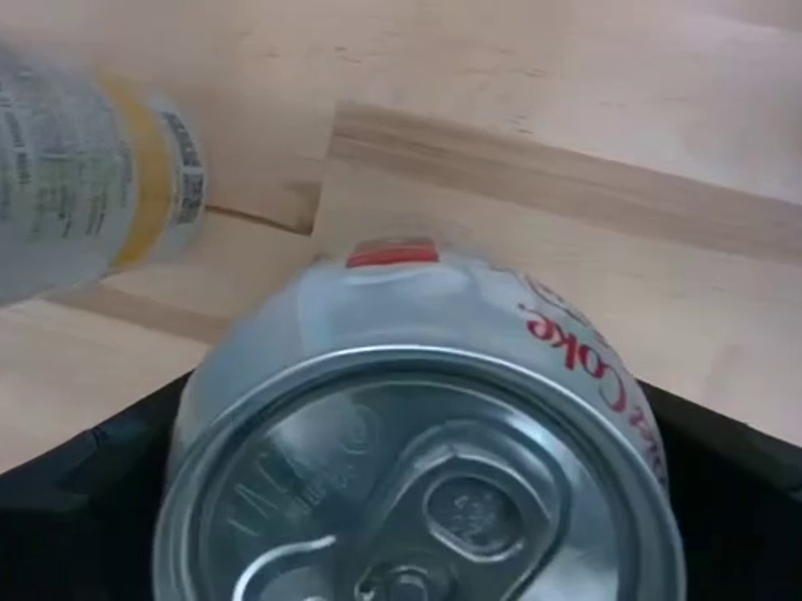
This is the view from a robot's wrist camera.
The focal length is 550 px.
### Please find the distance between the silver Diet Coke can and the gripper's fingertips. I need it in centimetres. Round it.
Approximately 4 centimetres

